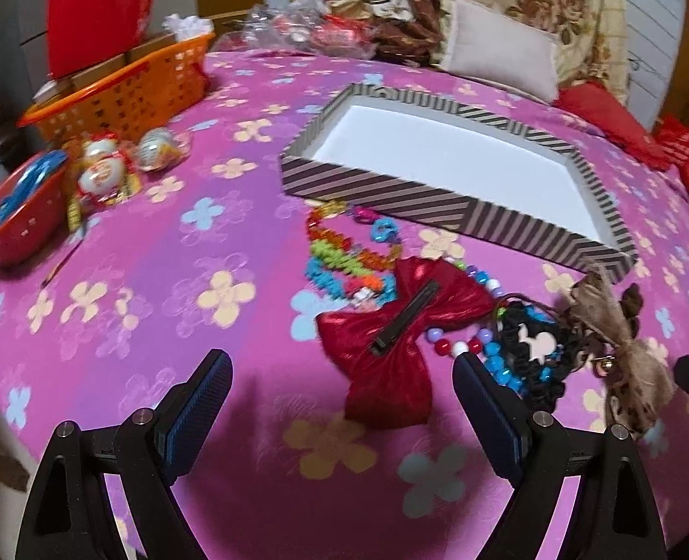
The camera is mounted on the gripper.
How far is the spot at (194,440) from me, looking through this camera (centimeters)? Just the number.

7.5

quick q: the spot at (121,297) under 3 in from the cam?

no

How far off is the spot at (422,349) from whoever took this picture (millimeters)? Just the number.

170

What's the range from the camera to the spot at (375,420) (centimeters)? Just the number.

13.8

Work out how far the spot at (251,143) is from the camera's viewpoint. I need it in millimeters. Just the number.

306

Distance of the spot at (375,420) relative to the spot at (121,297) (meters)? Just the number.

0.189

